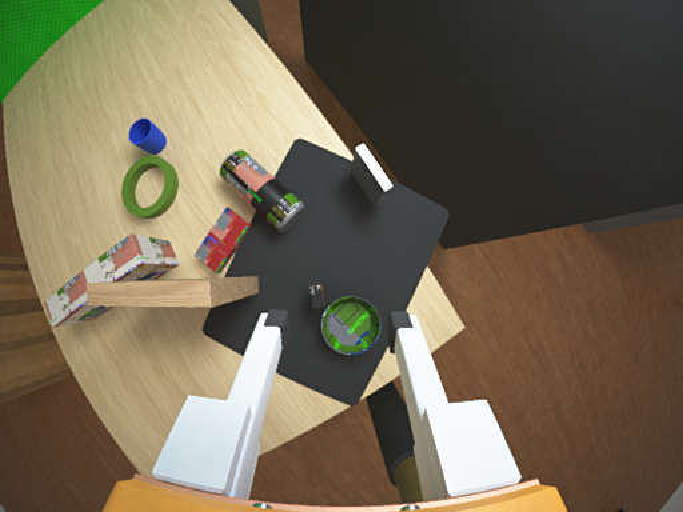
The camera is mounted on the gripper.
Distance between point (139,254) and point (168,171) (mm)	163
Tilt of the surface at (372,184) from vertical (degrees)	1
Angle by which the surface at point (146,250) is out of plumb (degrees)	0
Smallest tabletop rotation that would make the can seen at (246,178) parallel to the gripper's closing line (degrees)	42
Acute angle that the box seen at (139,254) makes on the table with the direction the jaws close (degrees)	29
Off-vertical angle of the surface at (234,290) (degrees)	0
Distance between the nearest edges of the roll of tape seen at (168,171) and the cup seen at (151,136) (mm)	8
